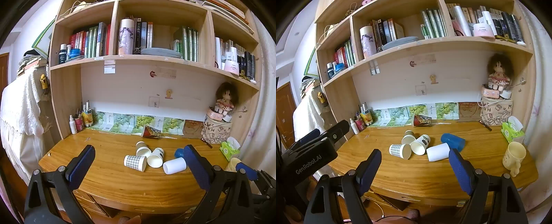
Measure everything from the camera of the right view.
1. check: width of the dark cup @ column 422, row 120 < 0.092 m? Reply YES or NO.
YES
2. Check the length of the dark cup @ column 422, row 120. [m] Just the number.
0.115
3. I'm wondering how far the plain tumbler @ column 438, row 152 is from the printed cup @ column 420, row 144. [m] Just the number.
0.082
